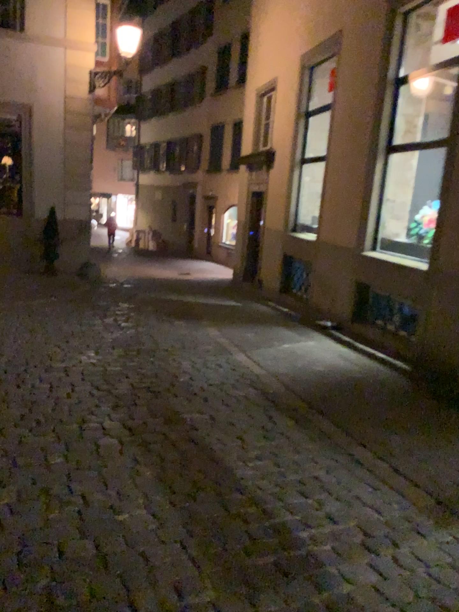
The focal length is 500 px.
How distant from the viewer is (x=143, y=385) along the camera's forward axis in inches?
167

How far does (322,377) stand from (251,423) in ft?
4.69

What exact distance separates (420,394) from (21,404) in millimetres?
3322

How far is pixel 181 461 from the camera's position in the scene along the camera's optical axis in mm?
2928

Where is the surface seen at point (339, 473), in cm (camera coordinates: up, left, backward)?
(-104, -66, -299)

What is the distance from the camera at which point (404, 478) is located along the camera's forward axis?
2.99 metres

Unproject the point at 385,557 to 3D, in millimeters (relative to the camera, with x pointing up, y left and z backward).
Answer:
(-1147, -695, -2221)

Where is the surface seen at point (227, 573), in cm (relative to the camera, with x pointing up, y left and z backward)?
(-109, 1, -198)

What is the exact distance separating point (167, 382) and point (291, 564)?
8.04 feet

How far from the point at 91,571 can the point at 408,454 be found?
221 centimetres

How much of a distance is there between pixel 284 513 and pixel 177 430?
1112 mm

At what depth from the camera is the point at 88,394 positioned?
3857 mm

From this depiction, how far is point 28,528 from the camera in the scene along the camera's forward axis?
2.13 metres

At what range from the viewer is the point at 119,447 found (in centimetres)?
301

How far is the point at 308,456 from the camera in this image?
319 centimetres

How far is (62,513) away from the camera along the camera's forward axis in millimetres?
2262

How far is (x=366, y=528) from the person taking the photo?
2424 millimetres
